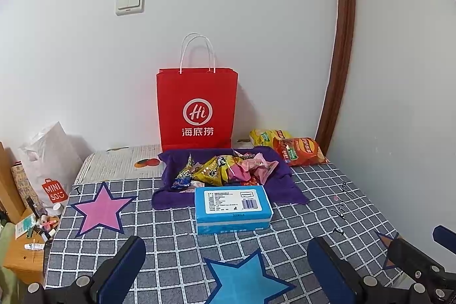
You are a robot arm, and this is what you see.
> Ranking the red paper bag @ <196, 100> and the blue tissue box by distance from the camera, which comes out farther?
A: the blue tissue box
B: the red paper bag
B
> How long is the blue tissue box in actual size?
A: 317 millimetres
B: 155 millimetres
B
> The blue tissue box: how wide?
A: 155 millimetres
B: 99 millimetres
B
